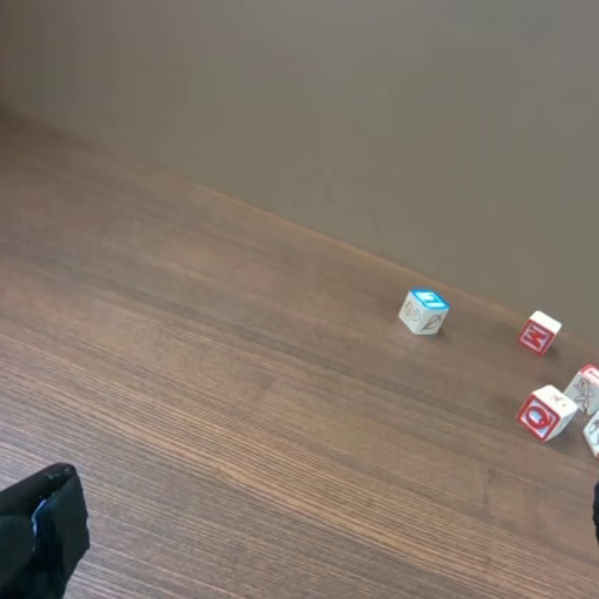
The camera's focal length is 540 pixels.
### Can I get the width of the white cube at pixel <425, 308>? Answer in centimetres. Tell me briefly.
Roughly 3.9 centimetres.

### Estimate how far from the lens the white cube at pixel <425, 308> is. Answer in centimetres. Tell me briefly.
49.7 centimetres, roughly.

